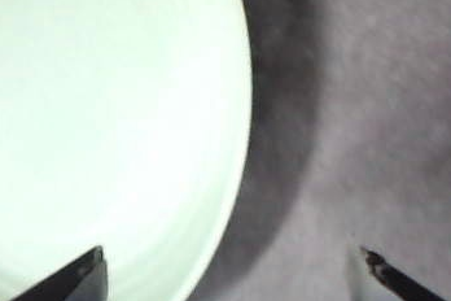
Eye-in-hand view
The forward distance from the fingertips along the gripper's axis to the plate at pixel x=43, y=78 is 13 cm.
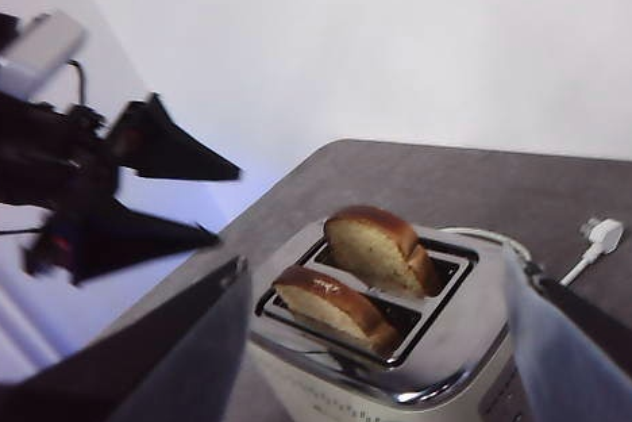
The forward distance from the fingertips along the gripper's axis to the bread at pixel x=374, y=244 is 33 cm.
